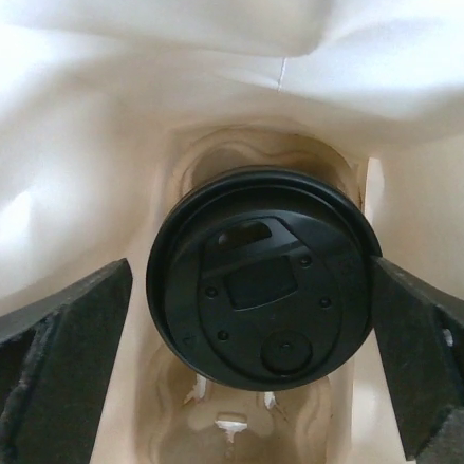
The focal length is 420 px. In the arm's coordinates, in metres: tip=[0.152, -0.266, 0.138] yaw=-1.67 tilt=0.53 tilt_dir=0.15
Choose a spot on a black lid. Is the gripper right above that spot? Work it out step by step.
Black lid: pixel (258, 274)
Where the gripper would land: (248, 263)
Offset right in the image ≈ 0.004 m
Offset up in the image ≈ -0.001 m
Image right, in the arm's axes = (cos(yaw), sin(yaw)) = (cos(-1.67), sin(-1.67)) = (-0.099, -0.995)
Image up, in the arm's axes = (-sin(yaw), cos(yaw)) = (0.995, -0.099)
Move = offset right · image right + offset up · image up = 0.004 · (-0.099, -0.995) + (-0.001) · (0.995, -0.099) = (-0.001, -0.004) m
New position = tip + move = (0.152, -0.266) + (-0.001, -0.004) = (0.151, -0.270) m
Distance to move = √((-0.001)² + (-0.004)²) = 0.004 m
Lined up (within 0.02 m)? 0.004 < 0.02, so yes
